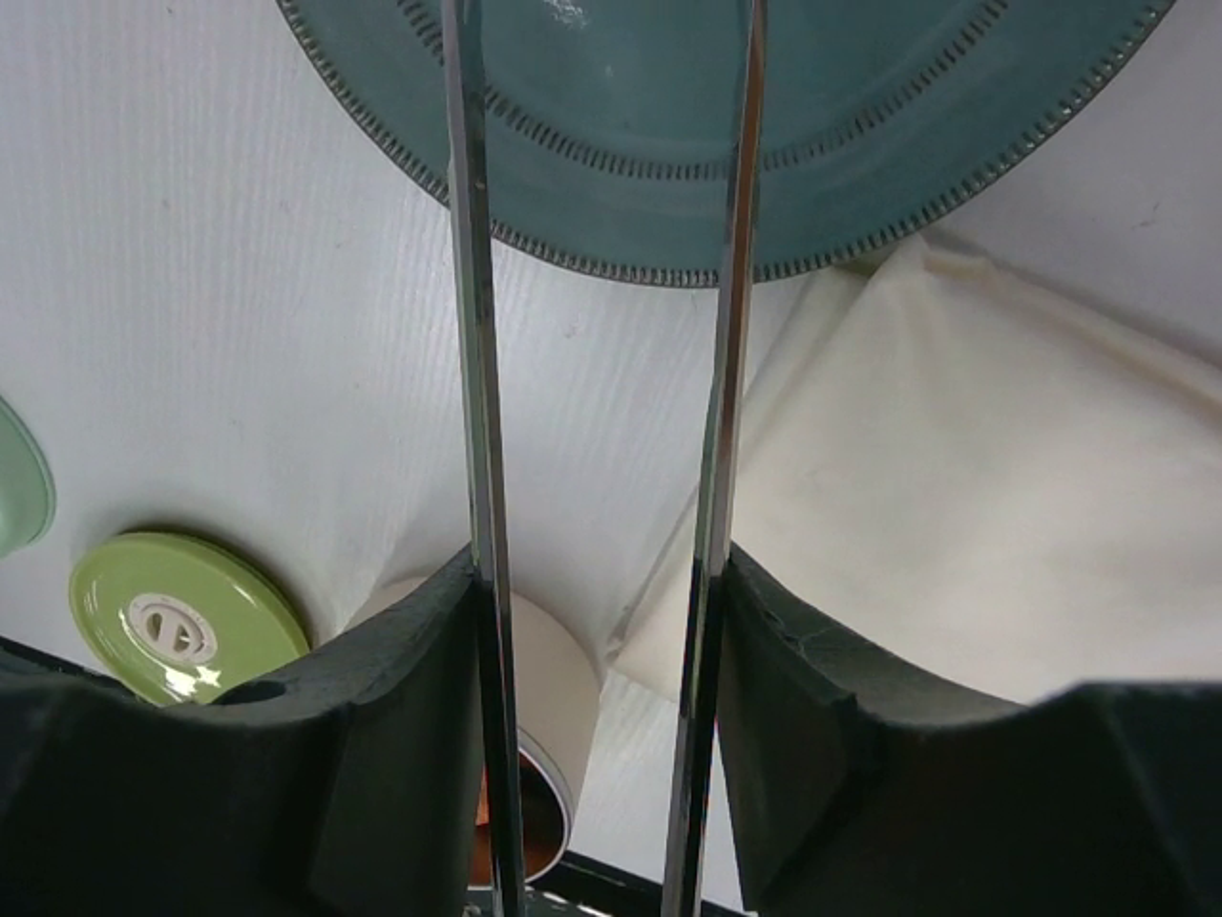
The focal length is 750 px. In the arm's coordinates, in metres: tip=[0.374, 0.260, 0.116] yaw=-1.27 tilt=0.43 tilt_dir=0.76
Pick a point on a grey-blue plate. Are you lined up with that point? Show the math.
Grey-blue plate: at (902, 104)
Where the gripper would land: (666, 361)
Offset right in the picture ≈ 0.056 m
Offset up in the picture ≈ 0.076 m
Picture right, in the arm's axes = (cos(yaw), sin(yaw)) = (cos(-1.27), sin(-1.27)) = (0.296, -0.955)
Picture up, in the arm's axes = (-sin(yaw), cos(yaw)) = (0.955, 0.296)
Move = offset right × picture right + offset up × picture up = 0.056 × (0.296, -0.955) + 0.076 × (0.955, 0.296) = (0.089, -0.031) m
New position = tip + move = (0.374, 0.260) + (0.089, -0.031) = (0.463, 0.229) m
Distance to move = √(0.089² + (-0.031)²) = 0.094 m
Lined up (within 0.02 m)? 0.094 ≥ 0.02, so no
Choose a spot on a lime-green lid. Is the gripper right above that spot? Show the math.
Lime-green lid: at (180, 619)
Where the gripper would land: (666, 361)
Offset right in the picture ≈ -0.212 m
Offset up in the picture ≈ -0.137 m
Picture right, in the arm's axes = (cos(yaw), sin(yaw)) = (cos(-1.27), sin(-1.27)) = (0.296, -0.955)
Picture up, in the arm's axes = (-sin(yaw), cos(yaw)) = (0.955, 0.296)
Move = offset right × picture right + offset up × picture up = -0.212 × (0.296, -0.955) + (-0.137) × (0.955, 0.296) = (-0.194, 0.162) m
New position = tip + move = (0.374, 0.260) + (-0.194, 0.162) = (0.180, 0.422) m
Distance to move = √((-0.194)² + 0.162²) = 0.253 m
Lined up (within 0.02 m)? 0.253 ≥ 0.02, so no
